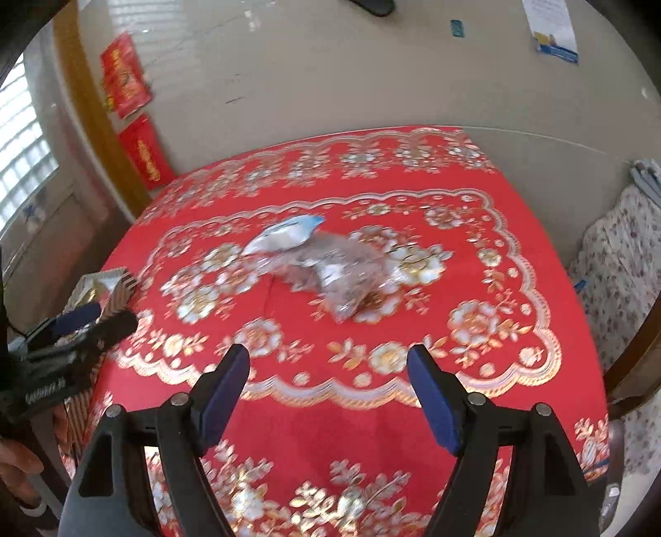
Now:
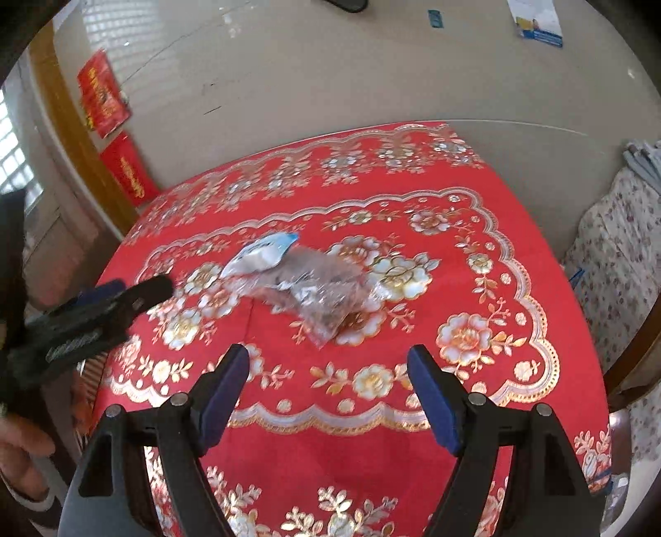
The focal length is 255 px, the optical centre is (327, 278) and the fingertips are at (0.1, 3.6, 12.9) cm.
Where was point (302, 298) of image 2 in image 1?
[325, 276]
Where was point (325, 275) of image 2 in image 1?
[348, 256]
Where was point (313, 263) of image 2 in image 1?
[337, 244]
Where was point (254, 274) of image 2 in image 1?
[277, 252]
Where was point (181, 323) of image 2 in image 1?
[197, 299]
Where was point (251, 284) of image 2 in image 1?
[275, 261]
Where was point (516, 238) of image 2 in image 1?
[523, 238]
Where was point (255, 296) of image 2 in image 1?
[277, 274]
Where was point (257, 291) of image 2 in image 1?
[281, 268]
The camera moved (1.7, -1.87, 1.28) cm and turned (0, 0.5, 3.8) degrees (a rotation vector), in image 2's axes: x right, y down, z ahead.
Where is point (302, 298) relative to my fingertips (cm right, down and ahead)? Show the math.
Same point in image 1: (325, 276)
Lens distortion: small
With the camera's turn undone = (325, 276) rotated by (0, -0.5, -3.8) degrees = (323, 276)
Disparity in y = 276 - 298 = -22 px
Pixels from centre = 276 - 278 = -2 px
Depth = (focal length * move down - pixels from centre * move ahead) / disparity = (255 * (-1.87) - (-2) * 1.28) / (-22) = (-476.85 - (-2.56)) / (-22) = -474.29 / (-22) = 21.6 cm
Right of the camera = (x - centre x) * depth / focal length = (302 - 327) * 21.6 / 255 = -2.1 cm
Down from the camera = (y - centre y) * depth / focal length = (298 - 278) * 21.6 / 255 = 1.7 cm
From the fingertips = (right, down, depth) - fingertips = (-2.1, 1.7, 21.6) - (0.1, 3.6, 12.9) = (-2.2, -1.9, 8.7) cm
If I closed now, would that point be between the fingertips? no
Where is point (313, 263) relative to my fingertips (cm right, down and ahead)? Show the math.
Same point in image 1: (337, 244)
Lens distortion: small
With the camera's turn undone = (337, 244) rotated by (0, -0.5, -3.8) degrees = (332, 243)
Disparity in y = 243 - 263 = -20 px
Pixels from centre = 243 - 278 = -35 px
Depth = (focal length * move down - pixels from centre * move ahead) / disparity = (255 * (-1.87) - (-35) * 1.28) / (-20) = (-476.85 - (-44.8)) / (-20) = -432.05 / (-20) = 21.6 cm
Right of the camera = (x - centre x) * depth / focal length = (313 - 327) * 21.6 / 255 = -1.2 cm
Down from the camera = (y - centre y) * depth / focal length = (263 - 278) * 21.6 / 255 = -1.3 cm
From the fingertips = (right, down, depth) - fingertips = (-1.2, -1.3, 21.6) - (0.1, 3.6, 12.9) = (-1.3, -4.9, 8.7) cm
If I closed now, would that point be between the fingertips? no
